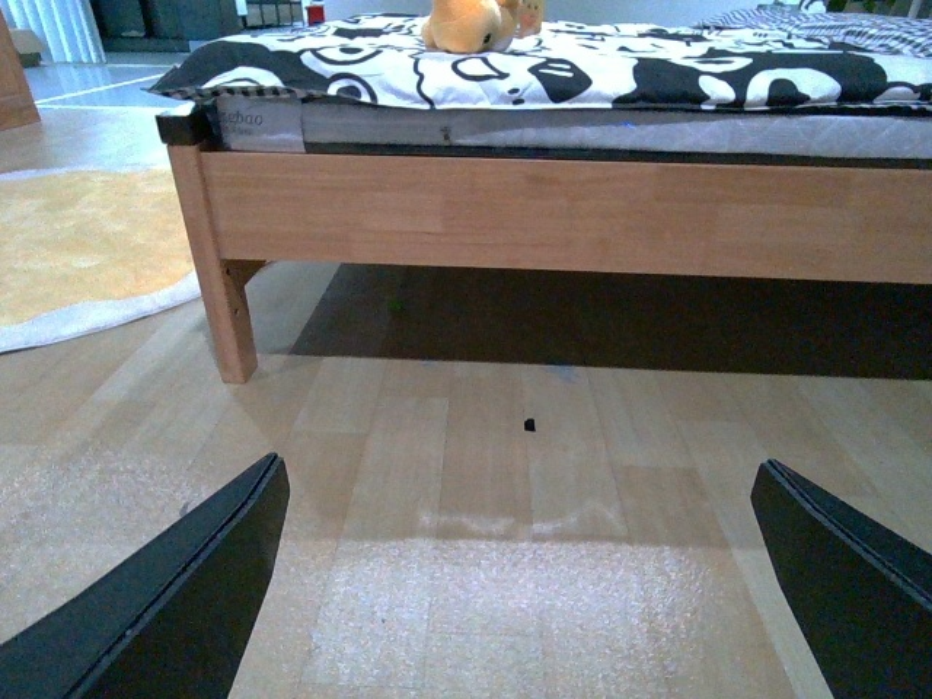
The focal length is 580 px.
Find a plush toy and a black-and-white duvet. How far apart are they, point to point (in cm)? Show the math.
Plush toy: pixel (460, 25), depth ~ 80.6 cm
Black-and-white duvet: pixel (344, 69), depth ~ 74.2 cm
Offset in the image plane ~ 17.6 cm
Depth offset = 80.6 - 74.2 = 6.4 cm
Total distance = sqrt(offset in the image plane**2 + depth offset**2) = sqrt(17.6**2 + 6.4**2) = 18.7 cm
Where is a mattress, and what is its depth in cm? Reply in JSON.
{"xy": [267, 124], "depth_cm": 77.2}
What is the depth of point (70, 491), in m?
0.772
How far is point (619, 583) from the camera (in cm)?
67.4
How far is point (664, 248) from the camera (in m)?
0.820
